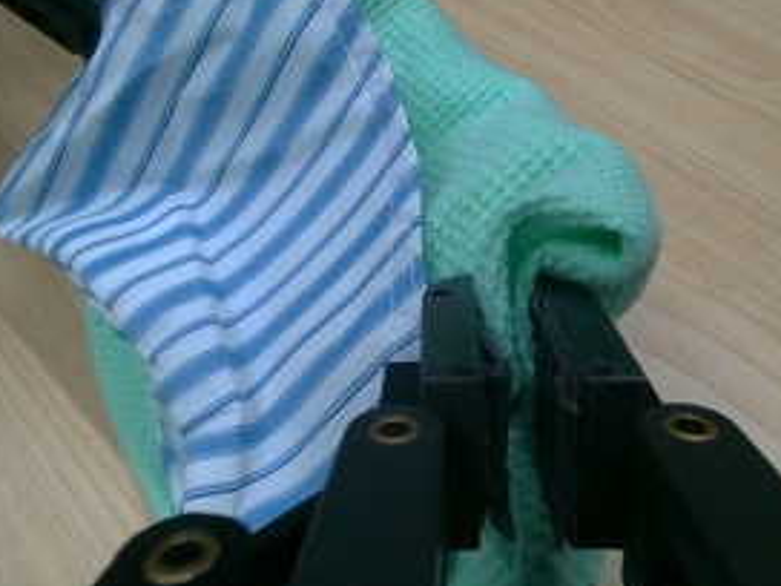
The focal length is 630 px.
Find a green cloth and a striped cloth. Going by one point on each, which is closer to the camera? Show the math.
Green cloth: pixel (532, 188), depth ~ 9.7 cm
Striped cloth: pixel (211, 191), depth ~ 14.4 cm
Depths: 9.7 < 14.4
Closer to the camera: green cloth
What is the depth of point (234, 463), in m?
0.110
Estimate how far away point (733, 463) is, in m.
0.062
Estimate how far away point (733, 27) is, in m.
0.243
